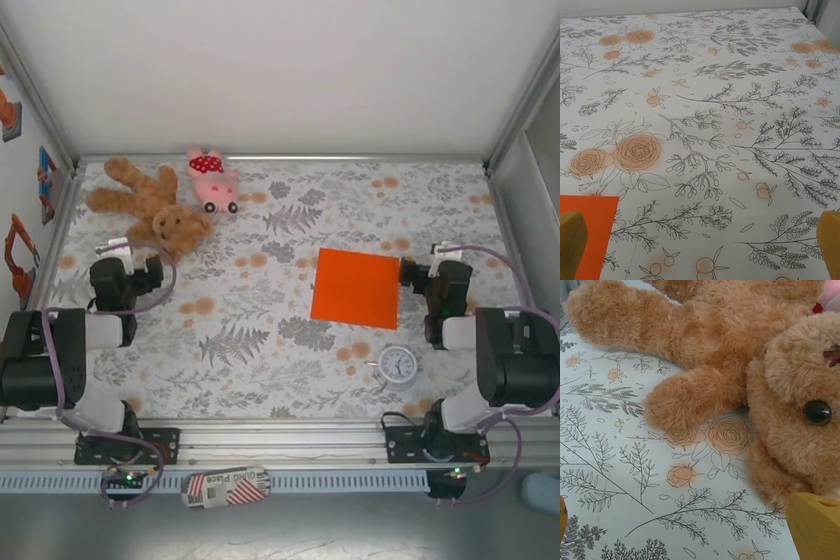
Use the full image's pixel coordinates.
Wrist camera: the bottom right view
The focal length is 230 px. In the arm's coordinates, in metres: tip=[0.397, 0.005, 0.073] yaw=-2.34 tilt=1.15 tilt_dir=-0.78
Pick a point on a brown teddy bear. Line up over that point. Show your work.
Brown teddy bear: pixel (767, 367)
Where the gripper would land: (674, 544)
Offset right in the picture: about 0.058 m
Offset up in the picture: about 0.083 m
Picture right, in the arm's axes = (cos(yaw), sin(yaw)) = (cos(-2.34), sin(-2.34)) = (-0.696, -0.718)
Picture up, in the arm's axes = (-sin(yaw), cos(yaw)) = (0.718, -0.696)
Move = offset right * picture right + offset up * picture up = 0.058 * (-0.696, -0.718) + 0.083 * (0.718, -0.696) = (0.019, -0.099) m
Target = tip + move = (0.397, 0.005) + (0.019, -0.099) = (0.416, -0.094) m
Distance to move = sqrt(0.019^2 + (-0.099)^2) = 0.101 m
Already lined up (within 0.02 m)? 0.101 >= 0.02, so no
